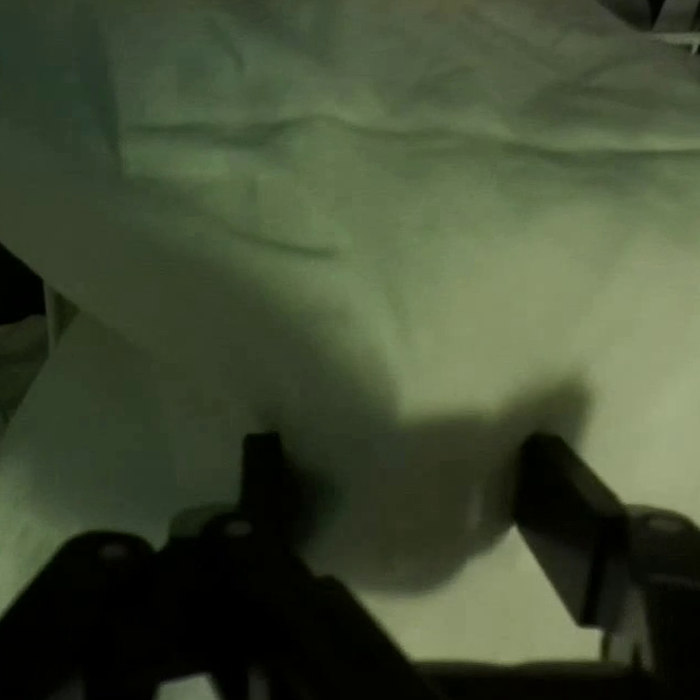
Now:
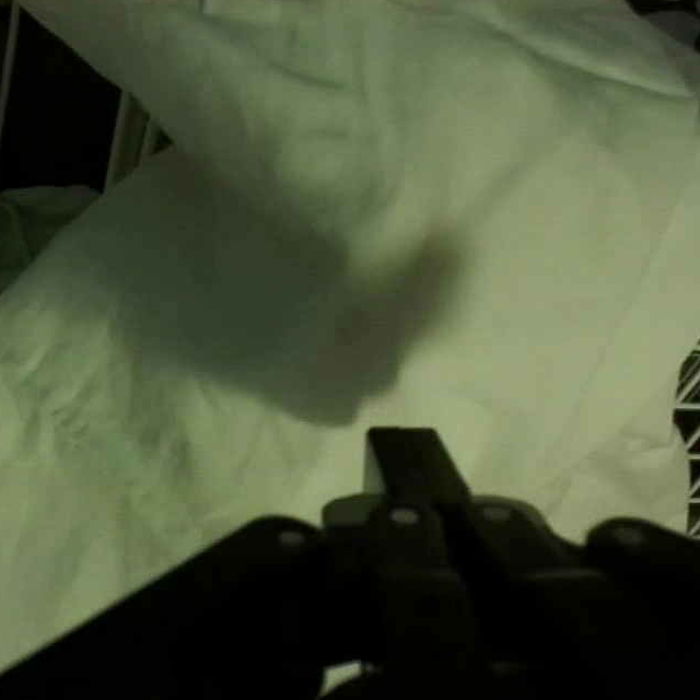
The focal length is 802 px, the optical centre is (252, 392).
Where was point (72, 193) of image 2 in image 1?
[28, 325]
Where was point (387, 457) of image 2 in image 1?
on the gripper
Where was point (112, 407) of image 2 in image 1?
hidden
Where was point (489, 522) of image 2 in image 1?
on the gripper
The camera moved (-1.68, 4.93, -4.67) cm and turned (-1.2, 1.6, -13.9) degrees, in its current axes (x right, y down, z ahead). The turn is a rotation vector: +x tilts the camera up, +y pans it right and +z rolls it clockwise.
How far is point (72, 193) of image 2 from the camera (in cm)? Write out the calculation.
Match in image 1: (28, 325)
Lens distortion: small
With the camera's turn undone = (28, 325) rotated by (1.2, -1.6, 13.9) degrees = (28, 252)
Disparity in y = 252 − 193 = 59 px
Pixels from centre = 252 − 392 = -140 px
Depth = (focal length × move down − pixels from centre × move ahead) / disparity = (802 × 4.93 − (-140) × (-4.67)) / 59 = (3953.86 − 653.8) / 59 = 3300.06 / 59 = 55.9 cm
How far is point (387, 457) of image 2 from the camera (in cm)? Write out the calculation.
Match in image 1: it moves with the camera, so can't triangulate
Depth by eye ≈ 15.0 cm
